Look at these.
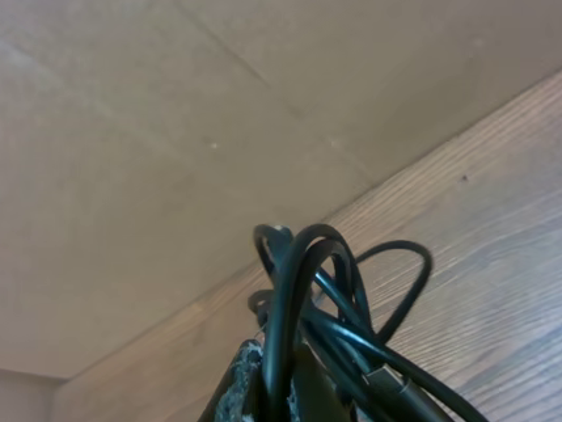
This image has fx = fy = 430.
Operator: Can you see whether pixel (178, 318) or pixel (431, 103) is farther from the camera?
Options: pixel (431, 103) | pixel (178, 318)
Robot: pixel (178, 318)
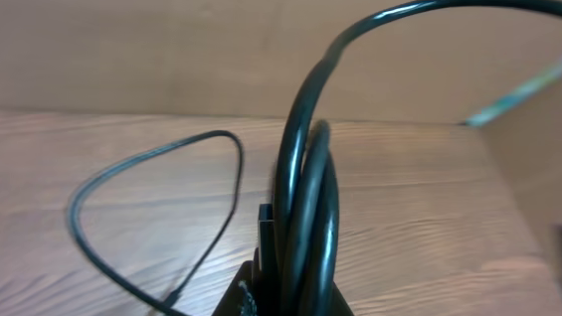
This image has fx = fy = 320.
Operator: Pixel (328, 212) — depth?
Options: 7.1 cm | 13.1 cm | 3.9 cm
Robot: 7.1 cm
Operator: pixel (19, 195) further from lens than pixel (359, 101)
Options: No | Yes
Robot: No
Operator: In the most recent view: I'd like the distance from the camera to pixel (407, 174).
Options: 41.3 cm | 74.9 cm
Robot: 74.9 cm
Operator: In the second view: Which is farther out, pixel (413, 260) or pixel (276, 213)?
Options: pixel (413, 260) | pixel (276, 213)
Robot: pixel (413, 260)
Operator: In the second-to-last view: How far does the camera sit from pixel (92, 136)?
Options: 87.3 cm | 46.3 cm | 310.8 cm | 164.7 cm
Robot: 46.3 cm
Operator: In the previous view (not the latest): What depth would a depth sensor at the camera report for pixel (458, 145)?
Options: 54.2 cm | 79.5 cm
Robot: 54.2 cm
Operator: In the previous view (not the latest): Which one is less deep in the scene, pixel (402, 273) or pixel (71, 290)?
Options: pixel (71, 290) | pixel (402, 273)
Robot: pixel (402, 273)
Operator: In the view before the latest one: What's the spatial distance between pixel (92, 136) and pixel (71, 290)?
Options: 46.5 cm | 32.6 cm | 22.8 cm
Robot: 32.6 cm
